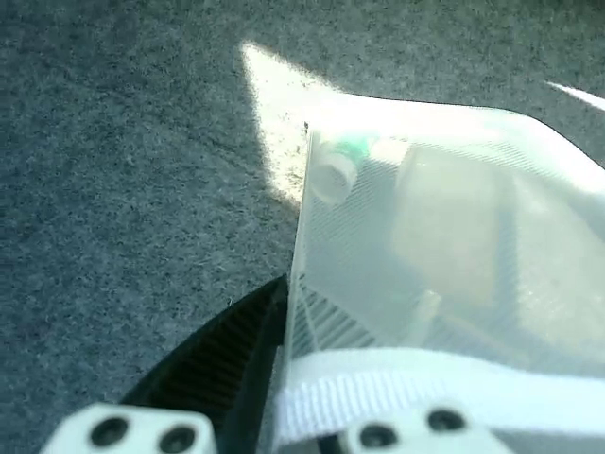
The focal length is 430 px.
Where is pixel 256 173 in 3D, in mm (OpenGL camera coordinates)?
(-28, 32, -257)

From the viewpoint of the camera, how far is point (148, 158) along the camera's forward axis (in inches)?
10.05

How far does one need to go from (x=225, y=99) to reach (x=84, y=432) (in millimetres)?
222

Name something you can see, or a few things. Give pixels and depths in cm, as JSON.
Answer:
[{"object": "pale block", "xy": [447, 220], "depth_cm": 25.8}, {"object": "translucent white pouch", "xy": [445, 256], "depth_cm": 25.3}]

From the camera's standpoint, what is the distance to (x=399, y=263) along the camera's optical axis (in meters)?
0.249

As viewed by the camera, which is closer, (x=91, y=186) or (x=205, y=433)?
(x=205, y=433)

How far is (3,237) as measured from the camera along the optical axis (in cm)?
24.5

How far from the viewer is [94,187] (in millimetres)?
252

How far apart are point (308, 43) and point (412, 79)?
0.228 feet

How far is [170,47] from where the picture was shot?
0.265 meters

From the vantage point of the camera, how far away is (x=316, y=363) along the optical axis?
0.098 m

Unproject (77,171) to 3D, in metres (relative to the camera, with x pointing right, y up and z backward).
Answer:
(-0.133, 0.032, -0.253)

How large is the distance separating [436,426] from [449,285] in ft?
0.603

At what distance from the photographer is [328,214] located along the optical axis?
0.252 m

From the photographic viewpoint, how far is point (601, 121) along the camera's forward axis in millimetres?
270

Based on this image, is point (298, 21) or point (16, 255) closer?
point (16, 255)

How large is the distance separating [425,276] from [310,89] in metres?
0.133

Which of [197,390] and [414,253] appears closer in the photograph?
[197,390]
